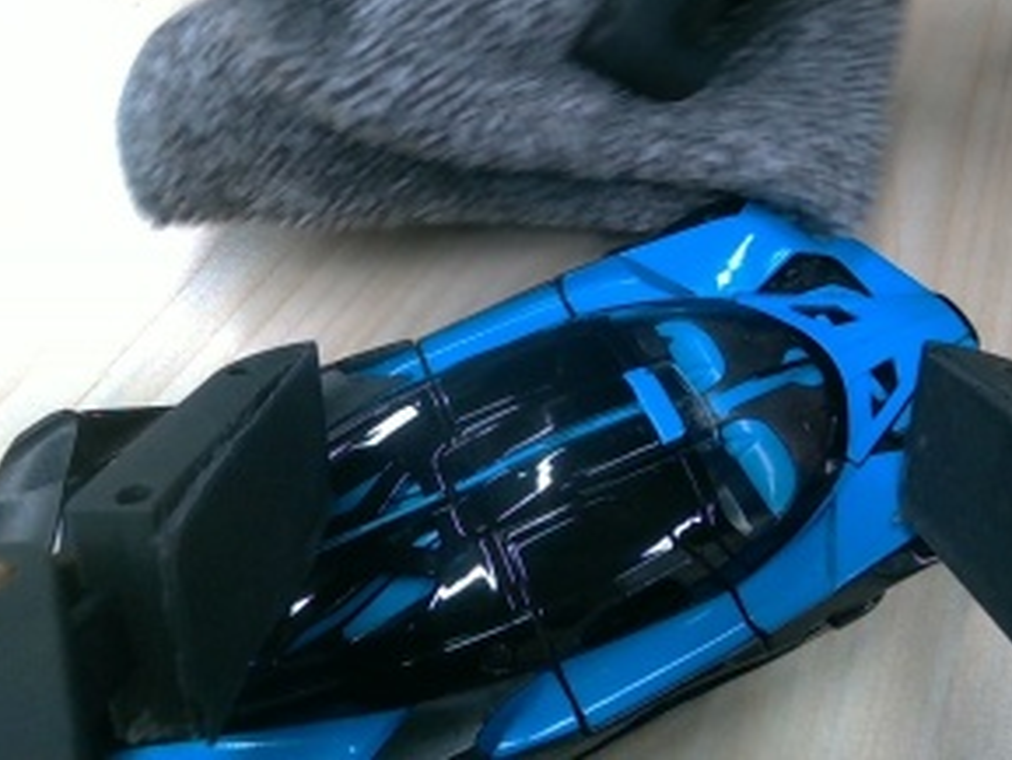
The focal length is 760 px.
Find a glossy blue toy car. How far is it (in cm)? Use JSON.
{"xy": [618, 457], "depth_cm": 9.3}
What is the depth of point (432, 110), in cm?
12.0
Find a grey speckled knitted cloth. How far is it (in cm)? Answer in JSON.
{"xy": [358, 92], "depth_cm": 11.6}
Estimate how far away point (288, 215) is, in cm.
13.6
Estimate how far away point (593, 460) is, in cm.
9.3
